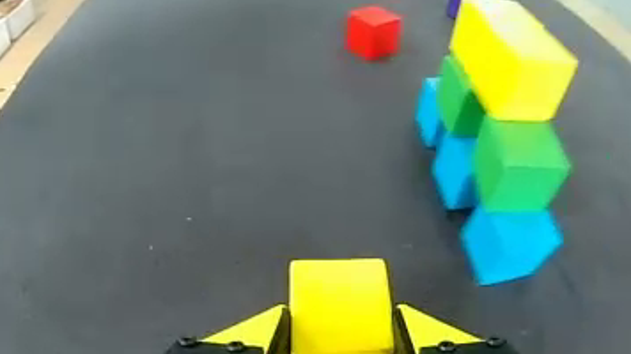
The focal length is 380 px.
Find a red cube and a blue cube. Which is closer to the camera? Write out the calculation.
Red cube: at (373, 27), depth ≈ 25.6 cm
Blue cube: at (507, 245), depth ≈ 14.1 cm
Compare the depths: 14.1 < 25.6
Closer to the camera: blue cube
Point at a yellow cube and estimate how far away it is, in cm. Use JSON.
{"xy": [518, 68], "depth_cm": 12.5}
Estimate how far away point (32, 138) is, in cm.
19.3
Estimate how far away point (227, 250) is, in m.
0.160
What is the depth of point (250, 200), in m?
0.179
